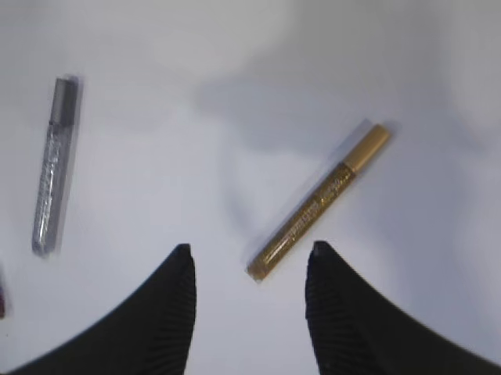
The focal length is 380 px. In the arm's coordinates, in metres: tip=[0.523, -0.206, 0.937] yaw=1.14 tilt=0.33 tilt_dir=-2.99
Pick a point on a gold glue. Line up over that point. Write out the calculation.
Gold glue: at (320, 202)
Where the gripper would land: (284, 178)
Error right in the picture ≈ 0.025 m
Error up in the picture ≈ -0.014 m
Picture right, in the arm's axes = (cos(yaw), sin(yaw)) = (cos(1.14), sin(1.14)) = (0.418, 0.909)
Picture up, in the arm's axes = (-sin(yaw), cos(yaw)) = (-0.909, 0.418)
Move = error right × picture right + error up × picture up = 0.025 × (0.418, 0.909) + (-0.014) × (-0.909, 0.418) = (0.023, 0.017) m
Goal = tip + move = (0.523, -0.206) + (0.023, 0.017) = (0.546, -0.189) m
Distance to move = √(0.023² + 0.017²) = 0.029 m
Lined up before the move (within 0.02 m)? 0.029 ≥ 0.02, so no
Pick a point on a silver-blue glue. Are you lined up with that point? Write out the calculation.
Silver-blue glue: at (52, 166)
Where the gripper would land: (284, 178)
Error right in the picture ≈ -0.167 m
Error up in the picture ≈ 0.006 m
Picture right, in the arm's axes = (cos(yaw), sin(yaw)) = (cos(1.14), sin(1.14)) = (0.418, 0.909)
Picture up, in the arm's axes = (-sin(yaw), cos(yaw)) = (-0.909, 0.418)
Move = error right × picture right + error up × picture up = -0.167 × (0.418, 0.909) + 0.006 × (-0.909, 0.418) = (-0.075, -0.149) m
Goal = tip + move = (0.523, -0.206) + (-0.075, -0.149) = (0.448, -0.355) m
Distance to move = √((-0.075)² + (-0.149)²) = 0.167 m
Lined up (within 0.02 m)? 0.167 ≥ 0.02, so no
